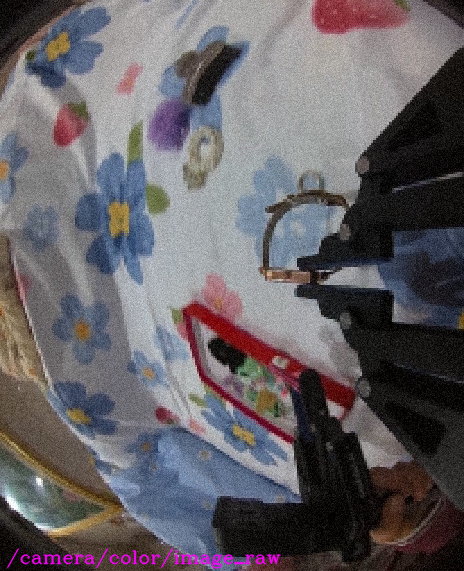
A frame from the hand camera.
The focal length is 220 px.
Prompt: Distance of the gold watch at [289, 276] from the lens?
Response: 5 in

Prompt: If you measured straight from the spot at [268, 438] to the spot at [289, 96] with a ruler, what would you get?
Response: 23 in

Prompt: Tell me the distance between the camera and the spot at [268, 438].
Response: 16 in

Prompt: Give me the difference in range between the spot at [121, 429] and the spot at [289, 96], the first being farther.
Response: 15 in

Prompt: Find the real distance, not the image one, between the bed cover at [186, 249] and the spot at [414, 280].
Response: 11 in

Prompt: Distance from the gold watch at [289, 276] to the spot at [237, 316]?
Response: 8 in

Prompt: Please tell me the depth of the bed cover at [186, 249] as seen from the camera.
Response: 12 in

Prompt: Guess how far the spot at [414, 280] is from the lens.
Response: 5 in

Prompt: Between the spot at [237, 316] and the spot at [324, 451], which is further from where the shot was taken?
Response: the spot at [237, 316]

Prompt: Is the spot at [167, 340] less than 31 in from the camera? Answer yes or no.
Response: yes

